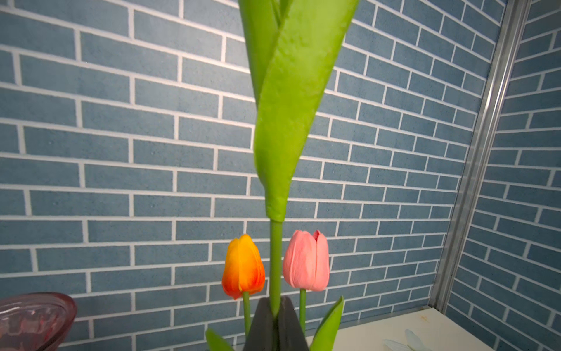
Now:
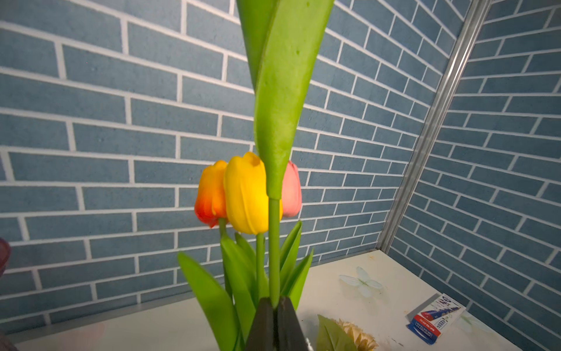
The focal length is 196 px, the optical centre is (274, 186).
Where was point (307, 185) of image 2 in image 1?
[336, 235]
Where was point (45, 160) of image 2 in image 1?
[111, 225]
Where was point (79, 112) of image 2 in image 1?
[139, 186]
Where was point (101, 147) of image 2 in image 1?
[152, 212]
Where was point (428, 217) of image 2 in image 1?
[491, 270]
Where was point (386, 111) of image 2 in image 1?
[416, 156]
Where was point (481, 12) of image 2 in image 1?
[510, 52]
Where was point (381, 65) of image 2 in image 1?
[404, 115]
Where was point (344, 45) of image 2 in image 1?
[362, 104]
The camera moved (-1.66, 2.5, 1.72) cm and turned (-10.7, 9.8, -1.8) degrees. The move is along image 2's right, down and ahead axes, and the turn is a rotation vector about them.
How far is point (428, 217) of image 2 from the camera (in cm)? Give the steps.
Same point in image 1: (491, 270)
Lens distortion: small, but non-square pixels can throw off triangulation
Depth by eye ≈ 62.4 cm
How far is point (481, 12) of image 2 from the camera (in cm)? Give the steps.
Same point in image 1: (510, 52)
Lens distortion: small, but non-square pixels can throw off triangulation
Depth by eye ≈ 50.1 cm
